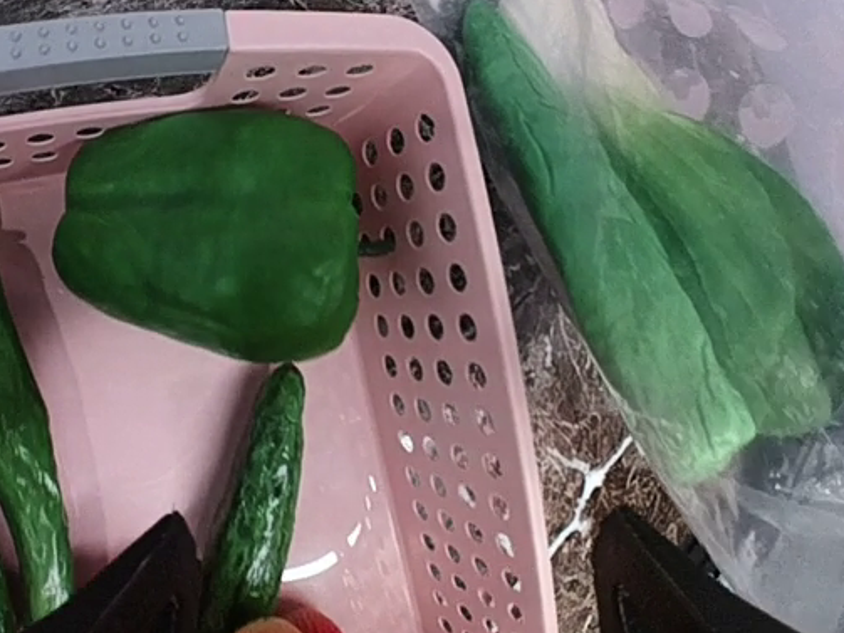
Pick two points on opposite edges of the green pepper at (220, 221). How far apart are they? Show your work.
Real size ≈ 6.5 cm
Edge pixels: (184, 339), (256, 109)
Size in pixels = sqrt((256 - 184)^2 + (339 - 109)^2) = 241 px
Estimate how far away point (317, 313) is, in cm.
14.3
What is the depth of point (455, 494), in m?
0.183
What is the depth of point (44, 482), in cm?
13.6
